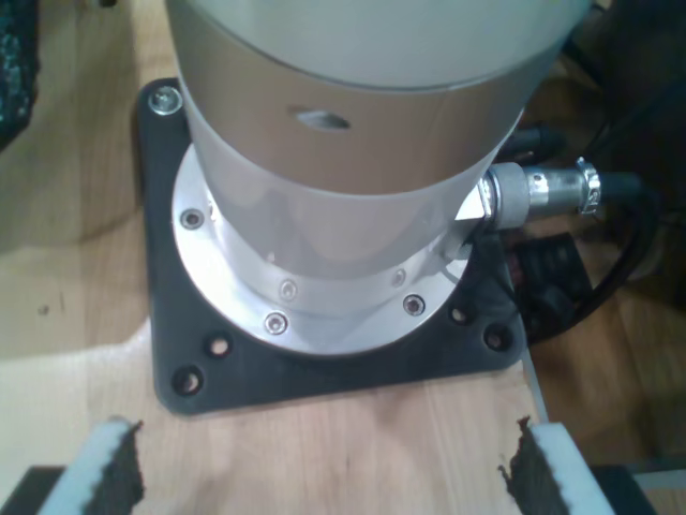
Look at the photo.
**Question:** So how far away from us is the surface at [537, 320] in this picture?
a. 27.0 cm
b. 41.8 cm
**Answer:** a

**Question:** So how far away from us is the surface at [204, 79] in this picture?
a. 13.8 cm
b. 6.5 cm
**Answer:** a

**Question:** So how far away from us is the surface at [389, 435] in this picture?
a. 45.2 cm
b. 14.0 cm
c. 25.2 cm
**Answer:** c

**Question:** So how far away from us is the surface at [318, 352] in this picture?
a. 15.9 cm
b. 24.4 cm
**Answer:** b

